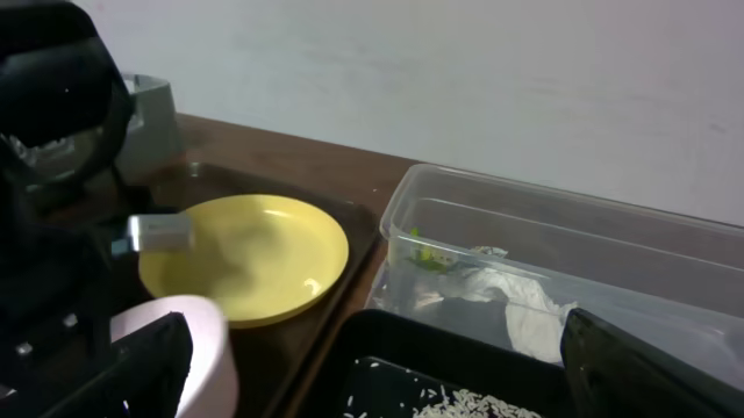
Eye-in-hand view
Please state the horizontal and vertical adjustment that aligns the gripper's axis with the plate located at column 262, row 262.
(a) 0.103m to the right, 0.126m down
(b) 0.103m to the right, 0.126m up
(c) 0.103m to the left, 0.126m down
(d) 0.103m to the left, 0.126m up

c

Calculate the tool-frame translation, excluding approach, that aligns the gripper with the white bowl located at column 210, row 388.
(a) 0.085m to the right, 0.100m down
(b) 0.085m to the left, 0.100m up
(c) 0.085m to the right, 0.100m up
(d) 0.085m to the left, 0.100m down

d

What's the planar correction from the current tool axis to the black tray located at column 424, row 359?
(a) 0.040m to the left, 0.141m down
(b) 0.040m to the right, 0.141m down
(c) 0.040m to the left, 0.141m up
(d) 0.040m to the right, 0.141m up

b

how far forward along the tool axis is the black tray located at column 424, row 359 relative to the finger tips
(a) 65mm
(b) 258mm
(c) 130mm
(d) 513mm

c

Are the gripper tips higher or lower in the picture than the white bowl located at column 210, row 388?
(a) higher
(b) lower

a

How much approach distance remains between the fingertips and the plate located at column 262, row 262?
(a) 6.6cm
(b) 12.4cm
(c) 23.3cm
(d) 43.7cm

c

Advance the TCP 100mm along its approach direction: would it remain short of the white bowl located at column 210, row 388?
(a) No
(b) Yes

a

